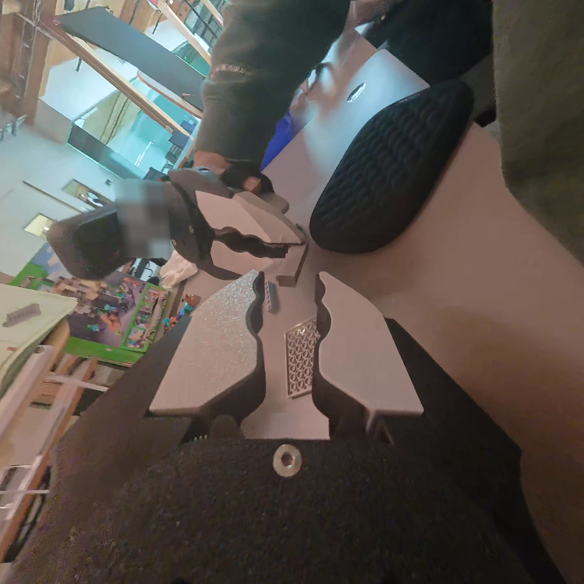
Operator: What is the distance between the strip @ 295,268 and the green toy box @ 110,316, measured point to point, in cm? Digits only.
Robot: 57.4
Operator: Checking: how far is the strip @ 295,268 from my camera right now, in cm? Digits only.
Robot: 14.5
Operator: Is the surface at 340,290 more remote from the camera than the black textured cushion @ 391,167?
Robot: no
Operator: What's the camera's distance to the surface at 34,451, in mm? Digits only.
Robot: 1271
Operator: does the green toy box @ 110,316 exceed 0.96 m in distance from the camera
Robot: no
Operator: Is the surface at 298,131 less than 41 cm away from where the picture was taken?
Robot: no
